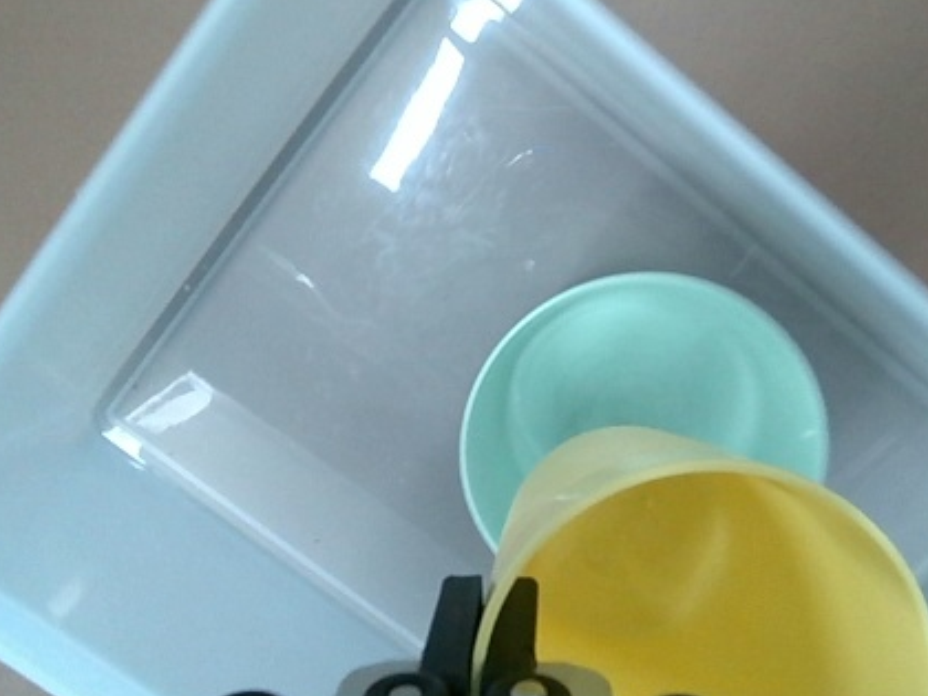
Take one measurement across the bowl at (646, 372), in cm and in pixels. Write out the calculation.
Actual size ≈ 12.3 cm
Edges: (461, 431), (805, 359)
Apparent size = √((805 − 461)² + (431 − 359)²) = 351 px
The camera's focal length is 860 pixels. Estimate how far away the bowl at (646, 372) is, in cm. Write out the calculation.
Depth = focal length × actual size / apparent size = 860 × 12.3 / 351 = 30.1 cm
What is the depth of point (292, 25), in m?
0.23
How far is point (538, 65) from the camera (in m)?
0.30
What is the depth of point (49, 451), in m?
0.30
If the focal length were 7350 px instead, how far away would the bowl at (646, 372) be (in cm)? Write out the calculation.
Depth = focal length × actual size / apparent size = 7350 × 12.3 / 351 = 257.6 cm
